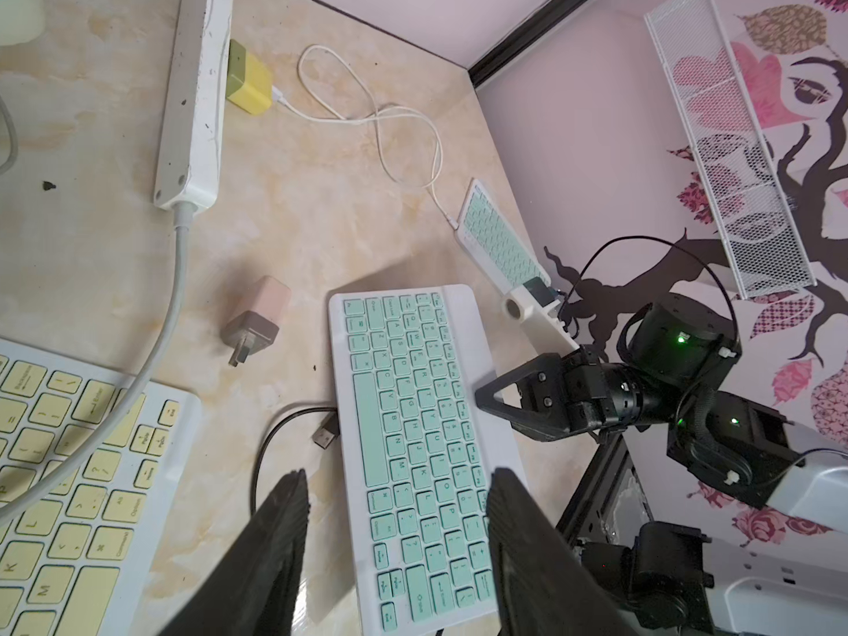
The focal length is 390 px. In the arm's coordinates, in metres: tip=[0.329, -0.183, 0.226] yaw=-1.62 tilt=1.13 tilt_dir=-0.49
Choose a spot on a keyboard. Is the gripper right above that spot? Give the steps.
Keyboard: pixel (425, 449)
Spot straight below the gripper: (158, 498)
Offset right in the picture ≈ 0.181 m
Offset up in the picture ≈ 0.033 m
Picture right, in the arm's axes = (cos(yaw), sin(yaw)) = (cos(-1.62), sin(-1.62)) = (-0.049, -0.999)
Picture up, in the arm's axes = (-sin(yaw), cos(yaw)) = (0.999, -0.049)
Move = offset right × picture right + offset up × picture up = 0.181 × (-0.049, -0.999) + 0.033 × (0.999, -0.049) = (0.024, -0.182) m
Target = tip + move = (0.329, -0.183) + (0.024, -0.182) = (0.353, -0.365) m
Distance to move = √(0.024² + (-0.182)²) = 0.184 m
Lined up (within 0.02 m)? 0.184 ≥ 0.02, so no
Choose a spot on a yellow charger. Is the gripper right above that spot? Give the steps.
Yellow charger: pixel (247, 75)
Spot straight below the gripper: (158, 498)
Offset right in the picture ≈ -0.017 m (measured in the arm's xy plane; from this camera angle, the point appears right of the landing spot)
Offset up in the picture ≈ 0.307 m
Picture right, in the arm's axes = (cos(yaw), sin(yaw)) = (cos(-1.62), sin(-1.62)) = (-0.049, -0.999)
Picture up, in the arm's axes = (-sin(yaw), cos(yaw)) = (0.999, -0.049)
Move = offset right × picture right + offset up × picture up = -0.017 × (-0.049, -0.999) + 0.307 × (0.999, -0.049) = (0.308, 0.002) m
Target = tip + move = (0.329, -0.183) + (0.308, 0.002) = (0.637, -0.181) m
Distance to move = √(0.308² + 0.002²) = 0.308 m
Lined up (within 0.02 m)? 0.308 ≥ 0.02, so no
